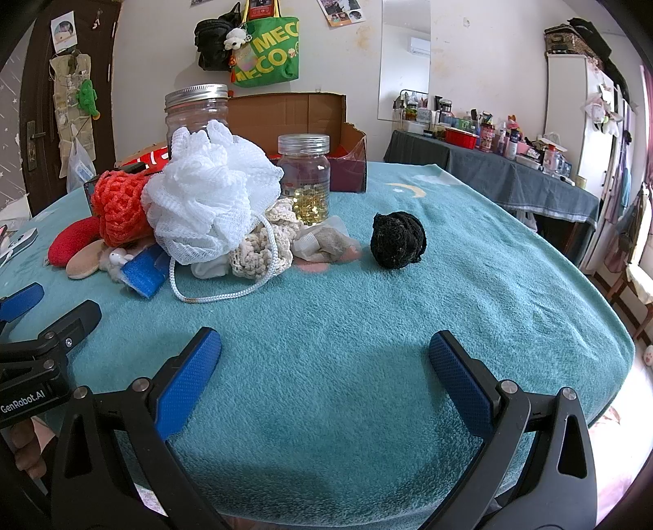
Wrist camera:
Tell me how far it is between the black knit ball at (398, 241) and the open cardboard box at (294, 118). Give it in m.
0.442
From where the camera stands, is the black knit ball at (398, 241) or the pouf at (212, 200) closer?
pouf
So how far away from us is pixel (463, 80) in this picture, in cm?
105.8
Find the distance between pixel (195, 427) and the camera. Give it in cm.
7.0
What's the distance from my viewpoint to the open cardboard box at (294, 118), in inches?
18.4
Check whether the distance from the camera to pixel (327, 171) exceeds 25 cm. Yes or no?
No
